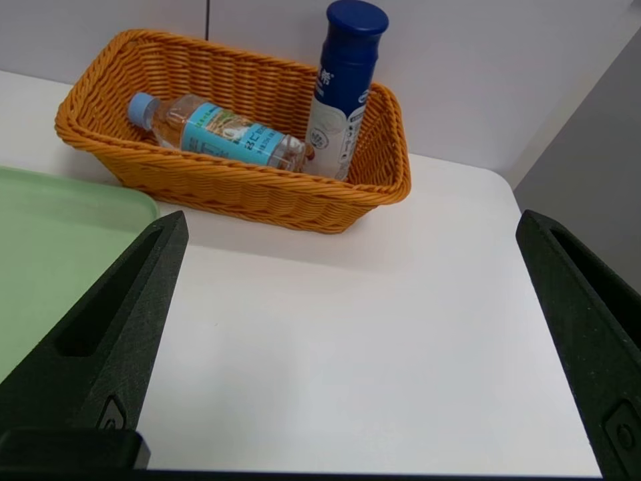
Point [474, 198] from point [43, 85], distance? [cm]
About 52.0 centimeters.
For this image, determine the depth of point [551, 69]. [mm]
About 483 millimeters.
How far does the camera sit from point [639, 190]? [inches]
About 27.3 inches.
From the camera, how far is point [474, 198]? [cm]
About 53.0 centimeters.
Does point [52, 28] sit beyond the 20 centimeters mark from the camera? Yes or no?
Yes.
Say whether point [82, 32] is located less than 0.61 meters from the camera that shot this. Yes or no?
Yes.
